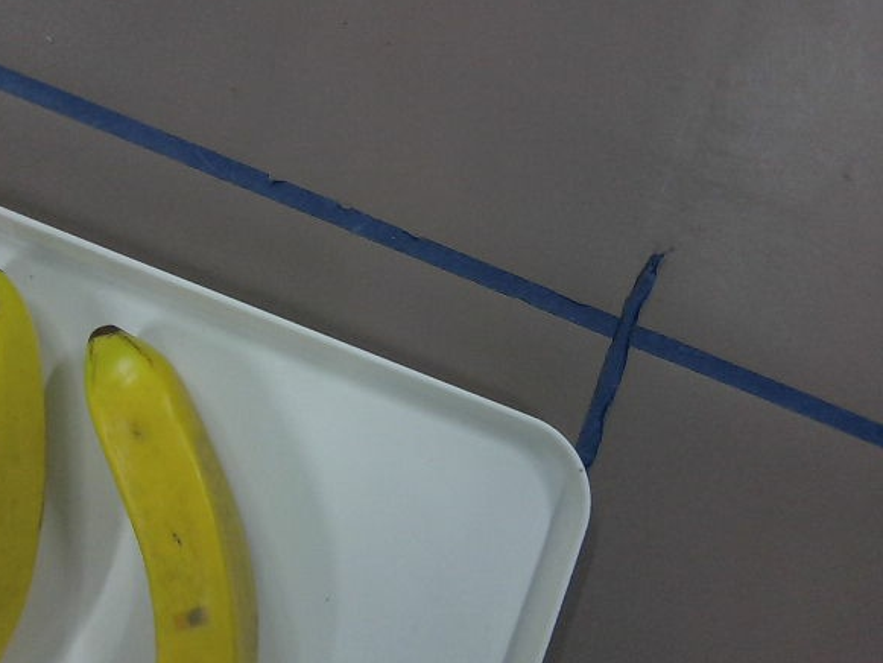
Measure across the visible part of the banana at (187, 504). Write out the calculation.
True span ≈ 3.6 cm
Edges: (129, 518), (230, 494)
Apparent span = √((230 - 129)² + (518 - 494)²) = 104 px
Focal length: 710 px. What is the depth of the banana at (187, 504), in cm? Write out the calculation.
Distance from the camera = focal length · true span / apparent span = 710 · 3.6 / 104 = 24.6 cm
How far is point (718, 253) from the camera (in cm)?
31.5
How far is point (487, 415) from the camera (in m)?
0.288
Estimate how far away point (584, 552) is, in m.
0.292
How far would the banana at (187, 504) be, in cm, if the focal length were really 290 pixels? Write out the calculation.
Distance from the camera = focal length · true span / apparent span = 290 · 3.6 / 104 = 10.0 cm
